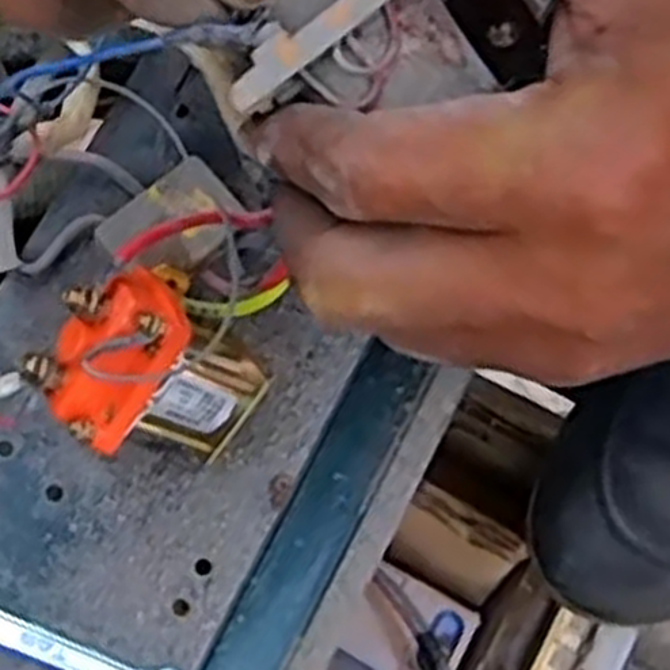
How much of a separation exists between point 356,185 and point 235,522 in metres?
0.240

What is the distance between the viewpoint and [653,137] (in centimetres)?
18.9

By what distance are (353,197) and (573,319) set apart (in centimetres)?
4.7

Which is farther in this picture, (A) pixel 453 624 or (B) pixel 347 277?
(A) pixel 453 624

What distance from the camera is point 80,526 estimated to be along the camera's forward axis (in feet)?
1.348

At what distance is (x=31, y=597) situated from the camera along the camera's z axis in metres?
0.401

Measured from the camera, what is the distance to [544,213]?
19.5 cm

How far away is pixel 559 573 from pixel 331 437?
0.187 metres

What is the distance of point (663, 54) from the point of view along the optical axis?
199 mm

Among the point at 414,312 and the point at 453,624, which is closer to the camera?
the point at 414,312

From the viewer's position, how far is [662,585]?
0.455m

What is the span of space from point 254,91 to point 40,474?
0.783ft

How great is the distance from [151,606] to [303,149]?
250mm

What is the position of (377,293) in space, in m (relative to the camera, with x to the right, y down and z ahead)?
(0.008, -0.008, 0.215)

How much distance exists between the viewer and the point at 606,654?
54.8 cm

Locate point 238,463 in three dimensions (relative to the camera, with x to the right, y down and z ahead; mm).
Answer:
(-40, 52, 428)

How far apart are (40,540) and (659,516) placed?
246 mm

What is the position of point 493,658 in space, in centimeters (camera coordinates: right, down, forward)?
(7.4, 15.9, 54.9)

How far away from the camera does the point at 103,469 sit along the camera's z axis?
0.419 m

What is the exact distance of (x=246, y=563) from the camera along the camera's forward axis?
0.415 m
